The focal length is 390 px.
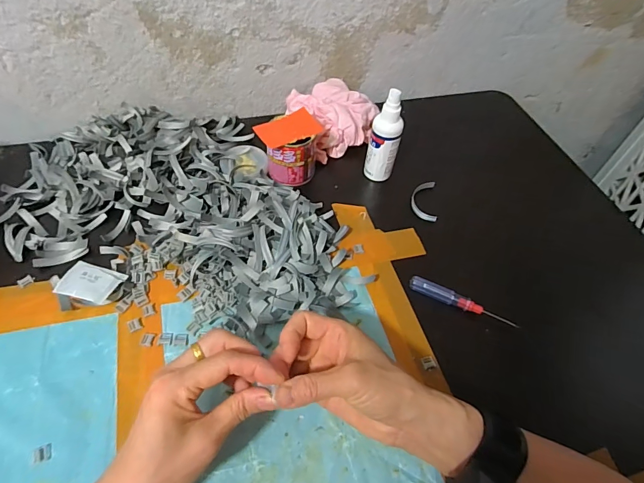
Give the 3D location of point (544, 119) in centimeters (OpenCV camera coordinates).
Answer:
(46.6, -25.5, 80.8)

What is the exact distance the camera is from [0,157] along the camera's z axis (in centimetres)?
53.1

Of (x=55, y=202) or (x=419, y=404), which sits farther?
(x=55, y=202)

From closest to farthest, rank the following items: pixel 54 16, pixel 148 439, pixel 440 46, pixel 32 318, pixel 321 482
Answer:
pixel 148 439 < pixel 321 482 < pixel 32 318 < pixel 54 16 < pixel 440 46

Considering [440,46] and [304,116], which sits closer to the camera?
[304,116]

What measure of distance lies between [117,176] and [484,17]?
590 mm

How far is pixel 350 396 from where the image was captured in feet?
0.92

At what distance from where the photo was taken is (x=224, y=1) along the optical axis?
19.26 inches

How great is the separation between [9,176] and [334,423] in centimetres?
52.0

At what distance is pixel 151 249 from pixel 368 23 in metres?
0.44

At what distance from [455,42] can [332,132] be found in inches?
10.61

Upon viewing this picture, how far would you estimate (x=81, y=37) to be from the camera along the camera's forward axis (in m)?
0.48

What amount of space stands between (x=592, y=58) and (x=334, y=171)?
0.56 m

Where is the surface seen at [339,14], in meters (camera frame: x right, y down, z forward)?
(0.024, -0.317, 0.540)

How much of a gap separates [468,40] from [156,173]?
1.720ft

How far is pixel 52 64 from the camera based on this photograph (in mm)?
491

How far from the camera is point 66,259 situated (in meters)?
0.43

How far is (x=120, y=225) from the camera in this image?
0.47 meters

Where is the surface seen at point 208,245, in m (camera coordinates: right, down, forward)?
(-0.127, 0.004, 0.433)

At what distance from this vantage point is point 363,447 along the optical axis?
344mm

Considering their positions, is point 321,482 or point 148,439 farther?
point 321,482

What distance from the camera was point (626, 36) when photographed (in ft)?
2.31

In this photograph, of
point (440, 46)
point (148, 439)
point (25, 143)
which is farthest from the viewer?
point (440, 46)
